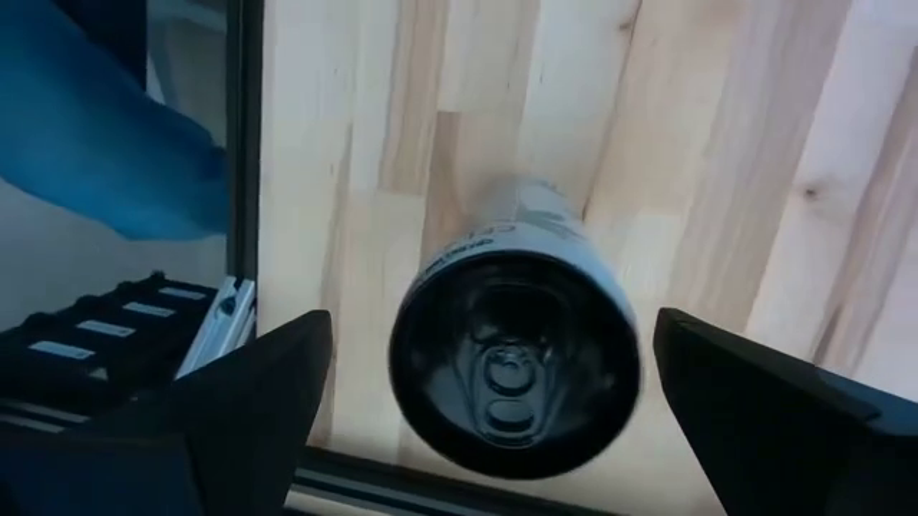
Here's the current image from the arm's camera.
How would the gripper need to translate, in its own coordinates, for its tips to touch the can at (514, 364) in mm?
1 millimetre to the right, 1 millimetre down and 9 millimetres back, relative to the hand.
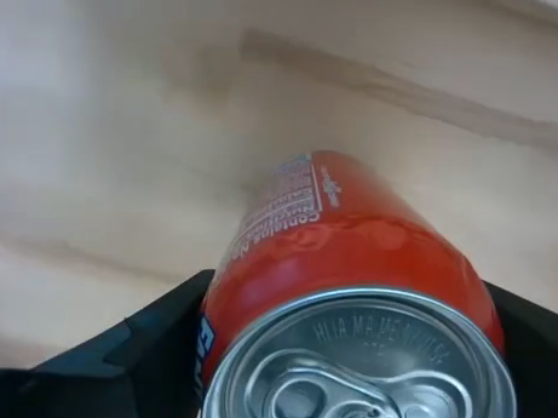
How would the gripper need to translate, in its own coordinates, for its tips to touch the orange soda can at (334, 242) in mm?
4 millimetres to the left, 25 millimetres up and 26 millimetres back, relative to the hand.
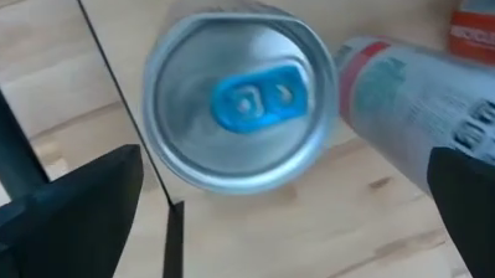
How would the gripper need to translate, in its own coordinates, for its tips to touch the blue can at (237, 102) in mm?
13 millimetres to the left, 19 millimetres up and 3 millimetres back, relative to the hand.
